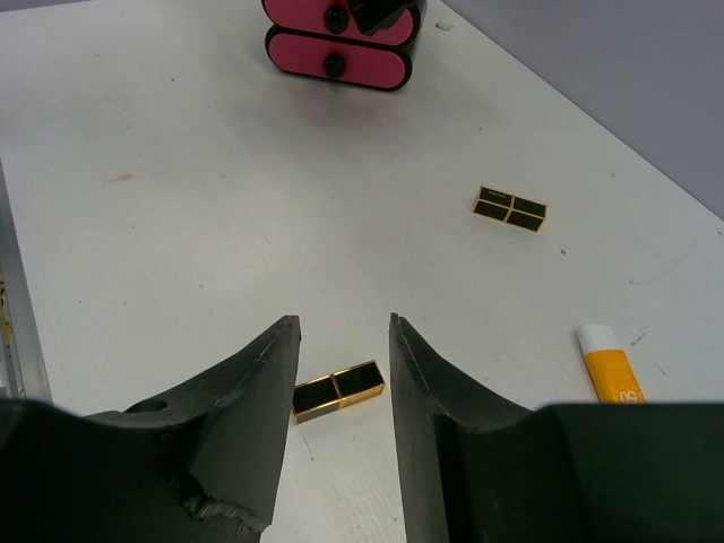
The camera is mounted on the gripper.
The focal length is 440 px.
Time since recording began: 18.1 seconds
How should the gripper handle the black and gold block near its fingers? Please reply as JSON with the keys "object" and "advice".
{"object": "black and gold block", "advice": "Line the fingers up with two opposite sides of the block, close gently, and lift straight up once the grip is steady."}

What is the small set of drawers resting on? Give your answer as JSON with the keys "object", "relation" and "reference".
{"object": "small set of drawers", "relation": "on", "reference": "white tabletop"}

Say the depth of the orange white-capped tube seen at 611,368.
373 mm

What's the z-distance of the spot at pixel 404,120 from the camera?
572 mm

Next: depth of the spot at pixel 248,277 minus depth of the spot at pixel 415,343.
297 mm

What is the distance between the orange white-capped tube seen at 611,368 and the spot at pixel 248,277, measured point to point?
330 mm

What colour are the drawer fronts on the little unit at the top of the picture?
The drawer fronts are pink.

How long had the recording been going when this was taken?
The recording had been going for 18.1 seconds.

